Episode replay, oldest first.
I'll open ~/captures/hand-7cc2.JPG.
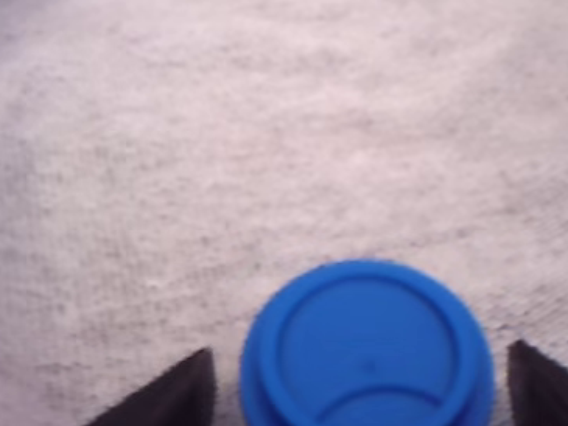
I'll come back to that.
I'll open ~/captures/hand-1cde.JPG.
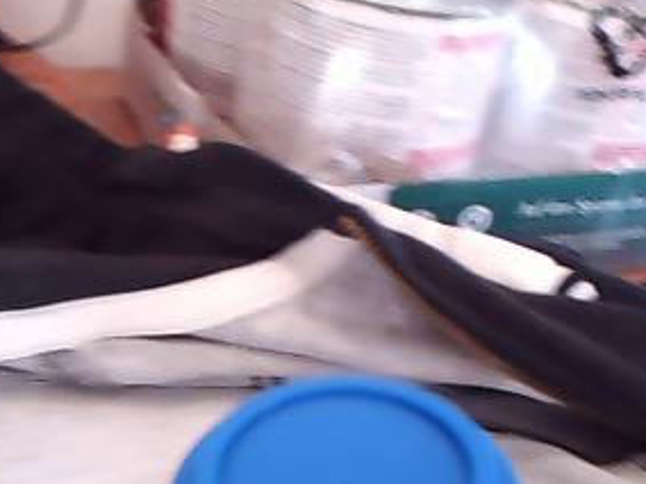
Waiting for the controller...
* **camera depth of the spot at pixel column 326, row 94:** 36.4 cm
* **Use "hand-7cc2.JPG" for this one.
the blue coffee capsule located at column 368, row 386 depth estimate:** 9.3 cm
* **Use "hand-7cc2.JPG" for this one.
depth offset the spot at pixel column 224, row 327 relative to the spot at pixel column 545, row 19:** -5.7 cm
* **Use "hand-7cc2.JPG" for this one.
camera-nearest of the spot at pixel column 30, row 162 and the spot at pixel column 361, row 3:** The spot at pixel column 30, row 162
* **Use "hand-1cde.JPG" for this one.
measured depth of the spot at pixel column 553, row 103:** 42.3 cm
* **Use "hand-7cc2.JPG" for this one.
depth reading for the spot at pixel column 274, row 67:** 19.0 cm
